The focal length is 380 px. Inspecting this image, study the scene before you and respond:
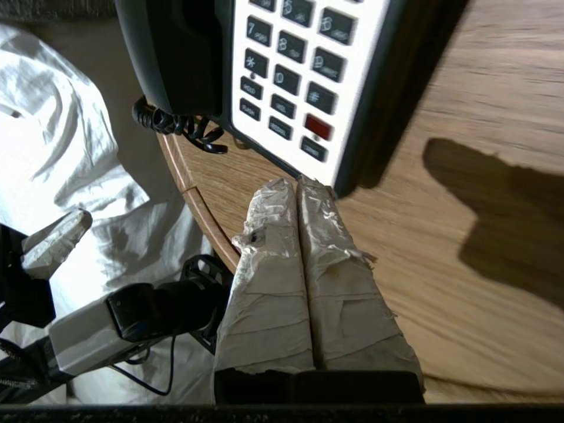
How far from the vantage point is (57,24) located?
0.473 m

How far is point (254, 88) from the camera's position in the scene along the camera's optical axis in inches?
7.17

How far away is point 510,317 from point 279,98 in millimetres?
146

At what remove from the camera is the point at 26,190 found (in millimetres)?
570

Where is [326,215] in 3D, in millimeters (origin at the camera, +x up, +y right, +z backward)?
(-1, 11, -102)

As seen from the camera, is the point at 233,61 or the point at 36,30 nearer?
the point at 233,61

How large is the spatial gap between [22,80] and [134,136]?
0.166 metres

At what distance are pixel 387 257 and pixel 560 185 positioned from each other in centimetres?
8.9

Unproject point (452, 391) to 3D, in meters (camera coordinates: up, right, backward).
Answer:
(-0.101, 0.094, -0.215)

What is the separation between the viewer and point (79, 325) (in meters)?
0.477

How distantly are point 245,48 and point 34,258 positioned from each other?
28.5cm

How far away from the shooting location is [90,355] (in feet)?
1.536

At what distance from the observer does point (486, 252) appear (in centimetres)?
17.5

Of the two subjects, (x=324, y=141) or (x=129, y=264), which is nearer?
(x=324, y=141)

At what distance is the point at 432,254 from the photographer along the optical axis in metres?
0.194

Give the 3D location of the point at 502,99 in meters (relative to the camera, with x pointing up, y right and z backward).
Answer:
(0.043, 0.083, -0.148)

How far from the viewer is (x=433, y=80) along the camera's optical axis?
161 mm

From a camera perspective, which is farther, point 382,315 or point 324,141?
point 324,141

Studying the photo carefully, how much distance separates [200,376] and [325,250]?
95.2 centimetres

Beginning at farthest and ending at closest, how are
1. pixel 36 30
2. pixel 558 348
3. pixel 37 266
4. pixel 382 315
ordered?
pixel 36 30, pixel 37 266, pixel 558 348, pixel 382 315

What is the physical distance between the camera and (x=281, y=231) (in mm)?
97

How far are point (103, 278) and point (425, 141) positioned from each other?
660mm

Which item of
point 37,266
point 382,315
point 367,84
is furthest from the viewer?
point 37,266
